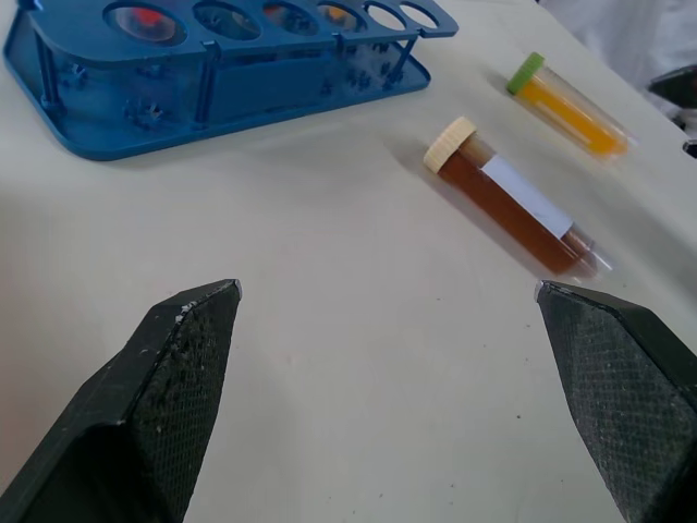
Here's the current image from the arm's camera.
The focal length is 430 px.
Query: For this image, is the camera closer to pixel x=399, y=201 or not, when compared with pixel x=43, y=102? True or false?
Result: false
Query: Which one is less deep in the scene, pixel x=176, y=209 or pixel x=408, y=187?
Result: pixel x=176, y=209
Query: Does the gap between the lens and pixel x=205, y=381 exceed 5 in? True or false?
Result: false
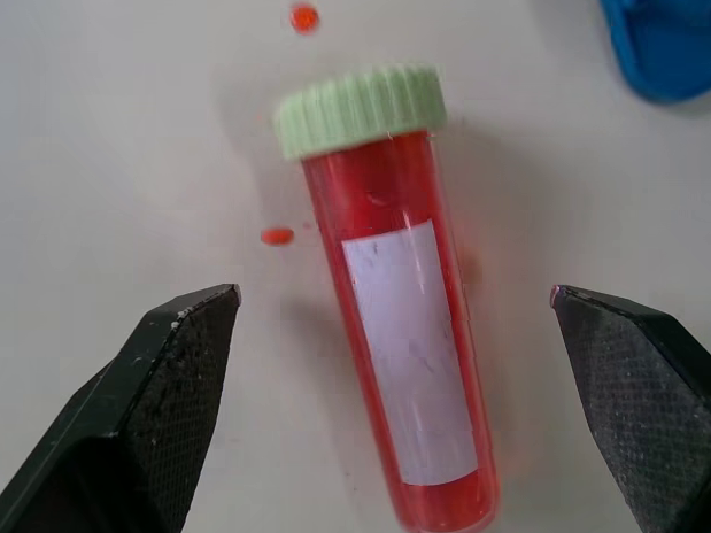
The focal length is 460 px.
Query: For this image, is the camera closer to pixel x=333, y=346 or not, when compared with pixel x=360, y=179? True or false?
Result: false
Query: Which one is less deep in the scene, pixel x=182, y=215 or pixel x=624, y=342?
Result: pixel x=624, y=342
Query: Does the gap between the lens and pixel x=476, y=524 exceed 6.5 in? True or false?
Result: false
